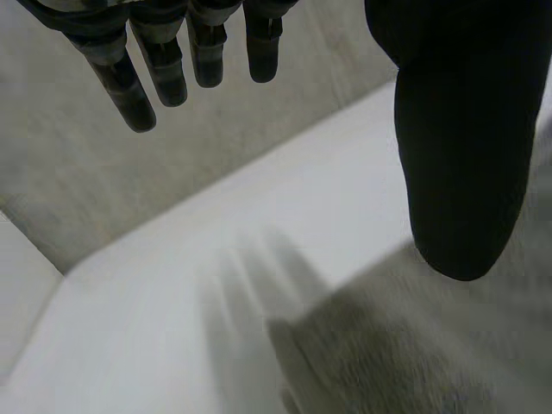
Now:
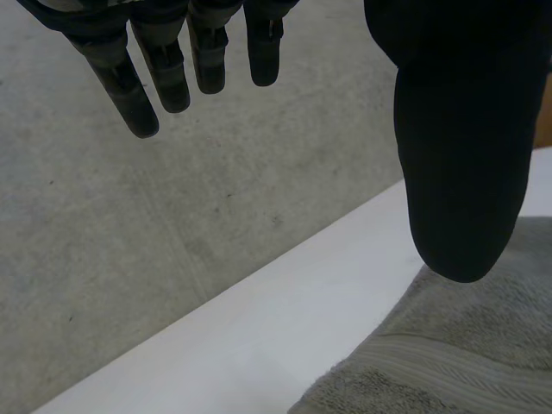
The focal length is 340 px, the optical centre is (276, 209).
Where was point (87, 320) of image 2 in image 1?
[233, 116]
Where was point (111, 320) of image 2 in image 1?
[255, 118]
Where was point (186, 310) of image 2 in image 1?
[325, 116]
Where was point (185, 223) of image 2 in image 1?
[328, 13]
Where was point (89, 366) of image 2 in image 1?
[237, 161]
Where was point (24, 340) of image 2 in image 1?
[181, 129]
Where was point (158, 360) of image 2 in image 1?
[313, 152]
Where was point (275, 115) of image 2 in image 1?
out of view
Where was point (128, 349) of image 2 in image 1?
[270, 149]
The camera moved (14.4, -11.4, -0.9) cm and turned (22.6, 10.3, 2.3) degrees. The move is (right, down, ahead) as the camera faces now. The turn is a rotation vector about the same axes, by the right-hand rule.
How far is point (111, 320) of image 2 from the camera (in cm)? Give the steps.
In image 1: (255, 118)
Lens distortion: small
Corrected for the turn = (255, 118) rotated by (-22.6, -10.3, -2.3) degrees = (192, 256)
Shift in x = 192 - 111 = 81 px
Pixels from centre = 192 - 276 = -84 px
Depth = (focal length * move right - pixels from centre * move ahead) / shift = (340 * 14.4 - (-84) * (-0.9)) / 81 = (4896 - 75.6) / 81 = 4820.4 / 81 = 59.5 cm
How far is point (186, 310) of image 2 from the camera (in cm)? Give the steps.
In image 1: (325, 116)
Lens distortion: small
Corrected for the turn = (325, 116) rotated by (-22.6, -10.3, -2.3) degrees = (261, 253)
Shift in x = 261 - 186 = 75 px
Pixels from centre = 261 - 276 = -15 px
Depth = (focal length * move right - pixels from centre * move ahead) / shift = (340 * 14.4 - (-15) * (-0.9)) / 75 = (4896 - 13.5) / 75 = 4882.5 / 75 = 65.1 cm
